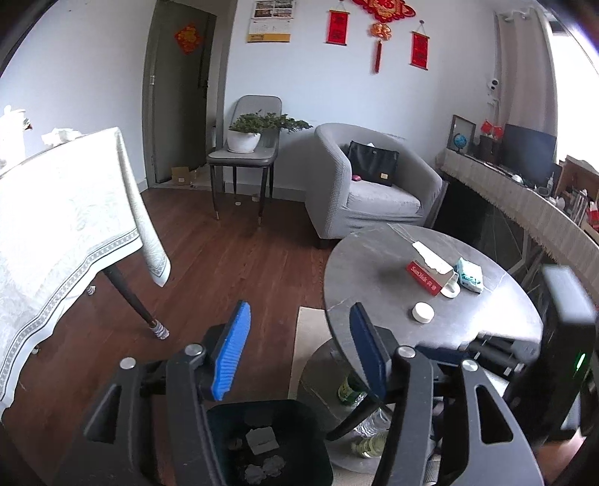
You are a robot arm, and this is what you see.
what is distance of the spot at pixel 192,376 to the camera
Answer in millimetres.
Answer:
66 millimetres.
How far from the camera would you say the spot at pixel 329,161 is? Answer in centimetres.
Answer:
101.3 centimetres.
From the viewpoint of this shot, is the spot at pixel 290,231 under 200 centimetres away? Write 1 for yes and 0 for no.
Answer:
1
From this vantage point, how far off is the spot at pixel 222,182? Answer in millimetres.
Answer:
1816 millimetres.
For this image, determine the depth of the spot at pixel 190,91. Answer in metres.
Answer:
1.837 metres.
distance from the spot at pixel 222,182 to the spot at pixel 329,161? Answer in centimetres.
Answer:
112.8 centimetres.
